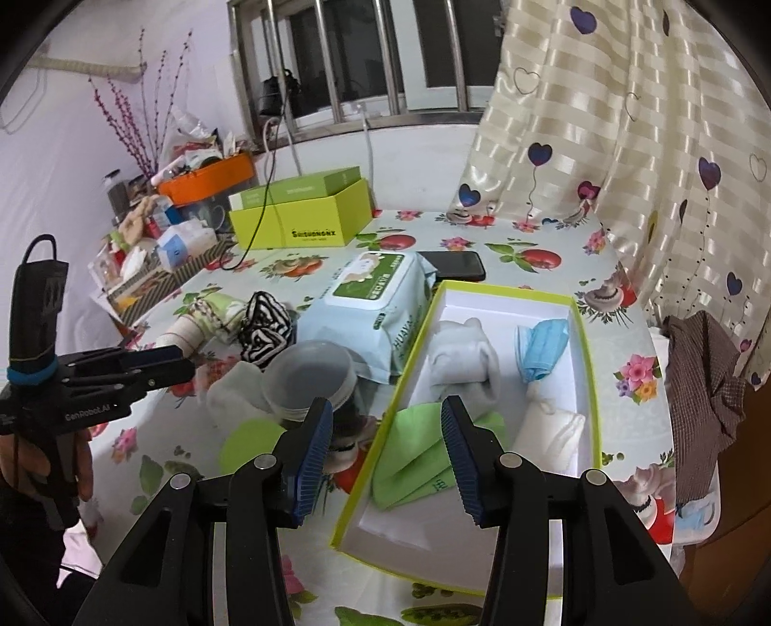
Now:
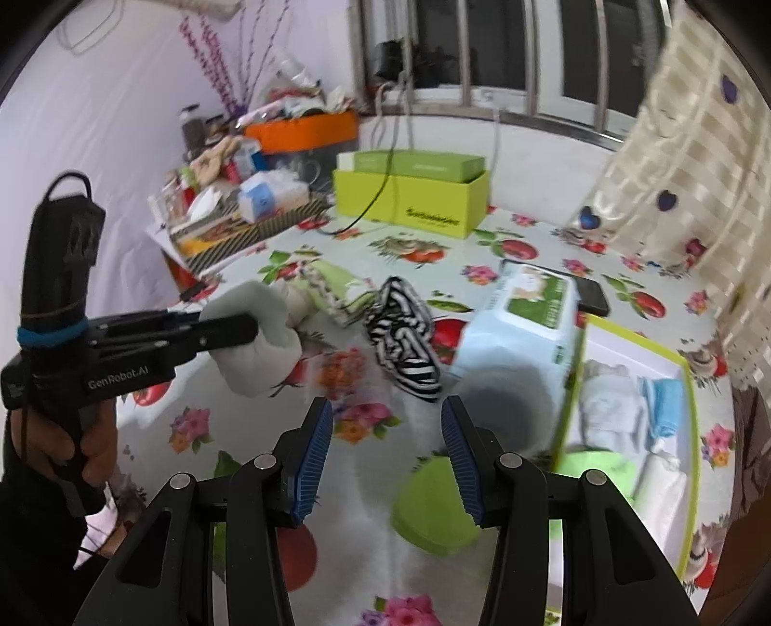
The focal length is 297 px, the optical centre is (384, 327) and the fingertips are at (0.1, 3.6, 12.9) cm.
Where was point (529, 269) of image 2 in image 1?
[368, 255]
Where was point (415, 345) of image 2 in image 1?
[266, 342]
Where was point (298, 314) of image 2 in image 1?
[194, 340]
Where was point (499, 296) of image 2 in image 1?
[333, 285]
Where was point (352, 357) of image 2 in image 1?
[230, 363]
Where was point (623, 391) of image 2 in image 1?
[463, 341]
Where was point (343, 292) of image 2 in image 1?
[224, 313]
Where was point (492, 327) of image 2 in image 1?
[319, 312]
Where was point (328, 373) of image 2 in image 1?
[212, 379]
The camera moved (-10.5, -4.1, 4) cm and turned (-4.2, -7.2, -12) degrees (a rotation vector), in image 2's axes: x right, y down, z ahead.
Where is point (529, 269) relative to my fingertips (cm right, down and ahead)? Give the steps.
Same point in image 1: (368, 255)
Lens distortion: too large to triangulate
Depth ≈ 26.9 cm
Right of the camera ≈ 14.5 cm
Down from the camera ≈ -5.8 cm
Offset = (right, down, depth) − fingertips = (14.5, -5.8, 26.9) − (0.1, 3.6, 12.9) = (14.4, -9.4, 14.0) cm
If I closed now, would that point be between the fingertips? no
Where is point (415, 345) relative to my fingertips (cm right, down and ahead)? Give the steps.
Same point in image 1: (266, 342)
Lens distortion: small
Without the rotation = (266, 342) rotated by (4.2, 7.2, 12) degrees = (309, 300)
Shift in x = 309 − 415 = -106 px
Pixels from centre = 309 − 384 = -75 px
Depth = (focal length × move right − pixels from centre × move ahead) / shift = (297 × (-10.5) − (-75) × 4) / (-106) = (-3118.5 − (-300)) / (-106) = -2818.5 / (-106) = 26.6 cm
Right of the camera = (x − centre x) × depth / focal length = (415 − 384) × 26.6 / 297 = 2.8 cm
Down from the camera = (y − centre y) × depth / focal length = (345 − 327) × 26.6 / 297 = 1.6 cm
Offset = (right, down, depth) − fingertips = (2.8, 1.6, 26.6) − (0.1, 3.6, 12.9) = (2.7, -2.0, 13.7) cm
If I closed now, would that point be between the fingertips? no
